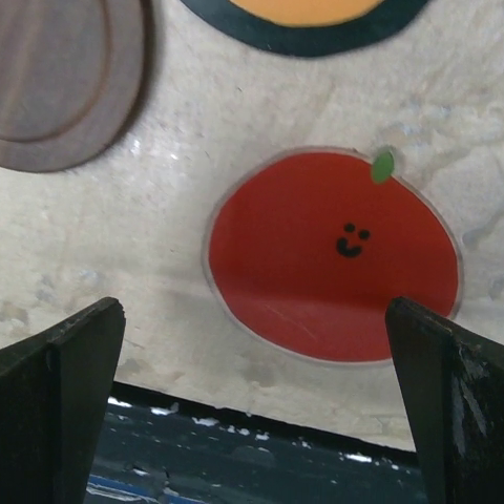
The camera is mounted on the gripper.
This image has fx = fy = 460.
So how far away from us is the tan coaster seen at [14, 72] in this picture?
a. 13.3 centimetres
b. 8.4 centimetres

a

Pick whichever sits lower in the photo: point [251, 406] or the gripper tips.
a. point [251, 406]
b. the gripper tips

a

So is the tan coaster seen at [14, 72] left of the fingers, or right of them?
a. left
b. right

a

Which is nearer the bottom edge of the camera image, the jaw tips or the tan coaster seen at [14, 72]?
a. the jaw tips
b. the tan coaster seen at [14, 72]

a

